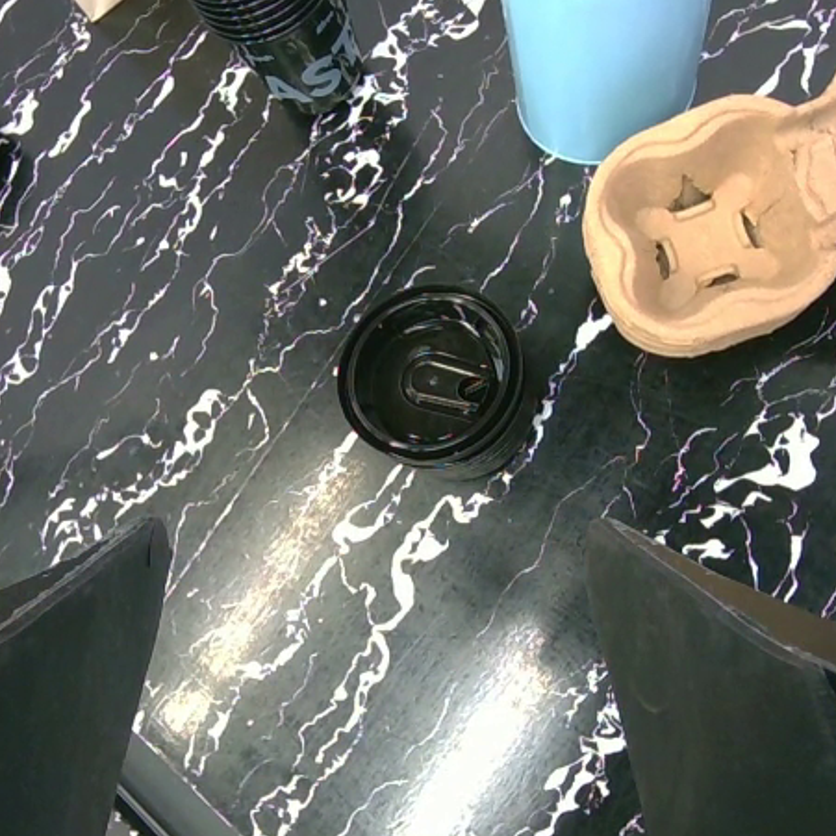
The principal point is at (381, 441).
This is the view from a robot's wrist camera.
Operator: Work out the vector from the gripper's fingertips to the lidless black cup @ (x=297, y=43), giving x, y, z in mm along the camera axes x forward, y left, z up.
Robot: (271, 47, 251)
Operator: Could you work out the 3D offset from the gripper's fingertips to the lid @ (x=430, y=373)? Three numbers please, in mm, along the camera axes: x forward, y left, z up.
Robot: (212, -26, 53)
